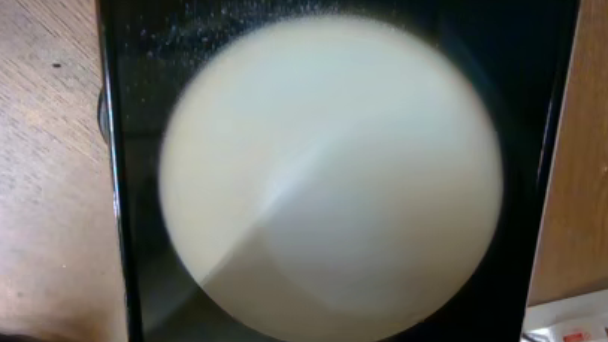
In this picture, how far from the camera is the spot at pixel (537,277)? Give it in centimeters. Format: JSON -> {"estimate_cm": 40.9}
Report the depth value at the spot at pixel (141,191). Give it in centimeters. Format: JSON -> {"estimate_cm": 7.9}
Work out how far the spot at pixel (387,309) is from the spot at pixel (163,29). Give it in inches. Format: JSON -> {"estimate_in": 2.3}
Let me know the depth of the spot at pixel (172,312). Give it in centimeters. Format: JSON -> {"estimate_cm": 8.6}
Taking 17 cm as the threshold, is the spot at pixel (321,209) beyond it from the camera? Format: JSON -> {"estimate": false}
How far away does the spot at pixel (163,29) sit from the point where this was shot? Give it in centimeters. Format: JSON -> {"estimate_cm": 7.3}
